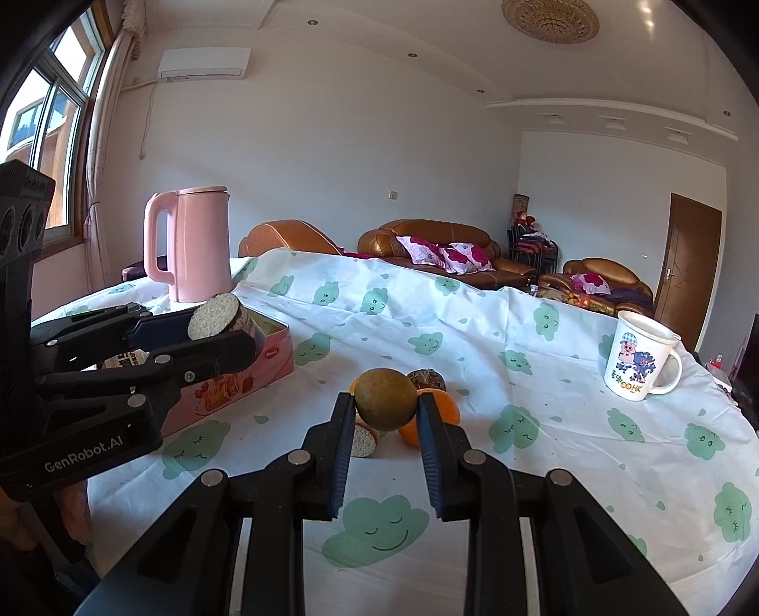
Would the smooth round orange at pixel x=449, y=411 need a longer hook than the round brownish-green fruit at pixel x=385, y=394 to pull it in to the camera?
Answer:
yes
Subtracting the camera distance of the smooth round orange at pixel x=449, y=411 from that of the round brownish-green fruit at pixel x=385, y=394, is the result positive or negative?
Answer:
negative
